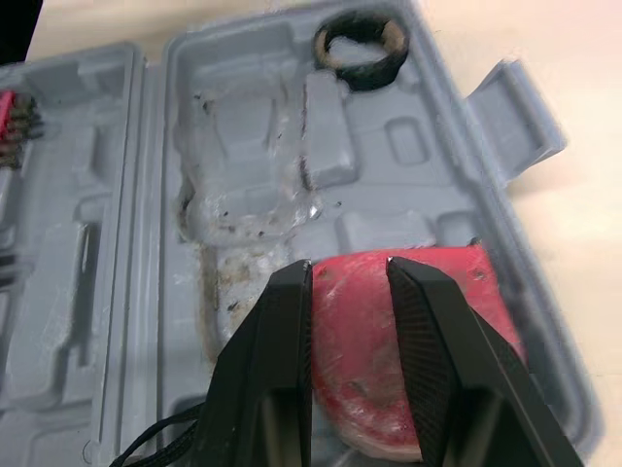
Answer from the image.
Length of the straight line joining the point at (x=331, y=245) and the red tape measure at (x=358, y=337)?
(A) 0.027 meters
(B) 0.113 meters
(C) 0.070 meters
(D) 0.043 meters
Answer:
D
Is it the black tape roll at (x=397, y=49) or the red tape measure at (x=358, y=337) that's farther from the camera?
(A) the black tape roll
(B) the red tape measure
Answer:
A
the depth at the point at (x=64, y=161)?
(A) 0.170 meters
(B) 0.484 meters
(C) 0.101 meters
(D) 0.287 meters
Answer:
A
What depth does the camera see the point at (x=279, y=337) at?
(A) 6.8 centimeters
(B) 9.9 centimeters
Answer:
A
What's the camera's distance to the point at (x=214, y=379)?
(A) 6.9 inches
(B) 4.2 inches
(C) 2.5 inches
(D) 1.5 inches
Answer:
C
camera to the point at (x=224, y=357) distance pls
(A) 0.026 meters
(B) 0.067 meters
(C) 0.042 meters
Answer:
B
